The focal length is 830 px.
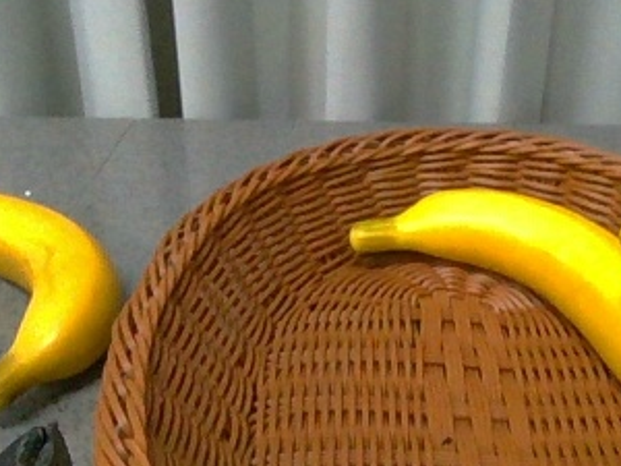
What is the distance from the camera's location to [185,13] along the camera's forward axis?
61.7cm

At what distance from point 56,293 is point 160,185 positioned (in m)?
0.19

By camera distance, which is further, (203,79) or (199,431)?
(203,79)

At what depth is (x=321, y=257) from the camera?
1.328 feet

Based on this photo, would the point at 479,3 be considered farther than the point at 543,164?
Yes

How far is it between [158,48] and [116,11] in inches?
1.64

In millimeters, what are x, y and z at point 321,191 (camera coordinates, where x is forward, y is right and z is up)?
(406, 5, 20)

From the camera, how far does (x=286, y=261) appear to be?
0.39 metres

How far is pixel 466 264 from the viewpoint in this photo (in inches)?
16.07

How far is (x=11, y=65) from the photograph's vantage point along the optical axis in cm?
65.1

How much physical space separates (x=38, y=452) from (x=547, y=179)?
1.157 ft

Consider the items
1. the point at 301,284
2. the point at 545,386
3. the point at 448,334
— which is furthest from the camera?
the point at 301,284

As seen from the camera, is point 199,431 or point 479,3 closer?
point 199,431

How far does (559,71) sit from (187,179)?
31.0 cm

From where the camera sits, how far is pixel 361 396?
328 millimetres

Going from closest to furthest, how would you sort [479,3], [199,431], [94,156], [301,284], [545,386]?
[199,431]
[545,386]
[301,284]
[94,156]
[479,3]

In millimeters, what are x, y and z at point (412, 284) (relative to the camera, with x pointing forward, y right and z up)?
(398, 49, -25)

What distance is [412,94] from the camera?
67.1cm

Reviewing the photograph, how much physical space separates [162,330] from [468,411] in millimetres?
123

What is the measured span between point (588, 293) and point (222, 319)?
153 millimetres

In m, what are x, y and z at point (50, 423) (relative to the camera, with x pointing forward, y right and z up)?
(0.331, -0.105, -0.077)

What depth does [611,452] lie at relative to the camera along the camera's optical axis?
11.82 inches

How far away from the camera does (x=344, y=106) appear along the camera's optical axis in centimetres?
64.7
